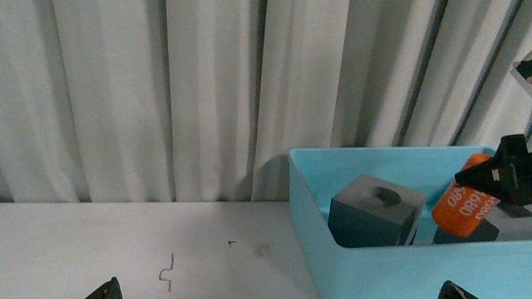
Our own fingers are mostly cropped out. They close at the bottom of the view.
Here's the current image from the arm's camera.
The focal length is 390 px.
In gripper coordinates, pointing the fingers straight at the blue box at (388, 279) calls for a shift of 0.15 m right and 0.19 m down.
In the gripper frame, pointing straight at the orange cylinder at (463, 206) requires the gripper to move down.
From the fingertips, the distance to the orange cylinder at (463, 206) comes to 0.39 m.
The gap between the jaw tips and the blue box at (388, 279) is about 0.33 m.
